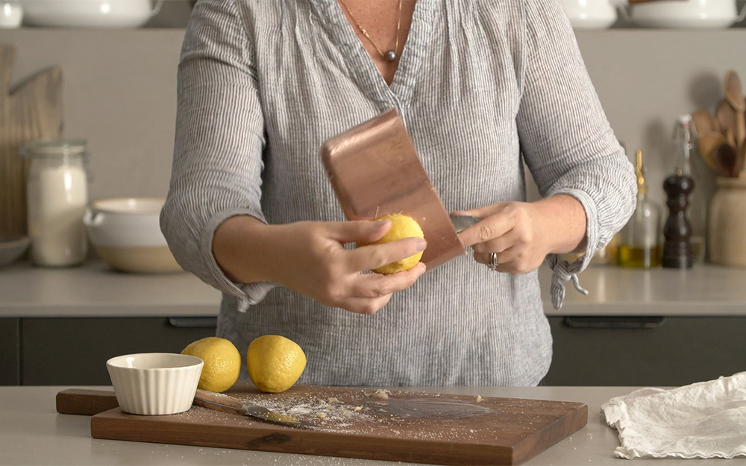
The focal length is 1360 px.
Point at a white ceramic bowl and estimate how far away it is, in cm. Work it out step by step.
Position in the image: (130, 235)
Opposite edges: (91, 204), (177, 271)
Span in pixels = sqrt((177 - 91)**2 + (271 - 204)**2) = 109 px
Actual span ~ 18.2 cm
Distance = focal length * actual span / span in pixels = 1360 * 18.2 / 109 = 227.1 cm
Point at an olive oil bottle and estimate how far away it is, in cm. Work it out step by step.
Position in the image: (641, 230)
Opposite edges: (639, 267), (641, 150)
Span in pixels = sqrt((641 - 639)**2 + (267 - 150)**2) = 117 px
Actual span ~ 20.4 cm
Distance = focal length * actual span / span in pixels = 1360 * 20.4 / 117 = 237.1 cm
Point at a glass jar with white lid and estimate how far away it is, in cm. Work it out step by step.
Position in the image: (57, 200)
Opposite edges: (56, 139), (57, 266)
Span in pixels = sqrt((57 - 56)**2 + (266 - 139)**2) = 127 px
Actual span ~ 22.0 cm
Distance = focal length * actual span / span in pixels = 1360 * 22.0 / 127 = 235.6 cm
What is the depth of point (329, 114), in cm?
164.1
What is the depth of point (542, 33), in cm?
166.1
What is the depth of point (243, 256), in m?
1.495
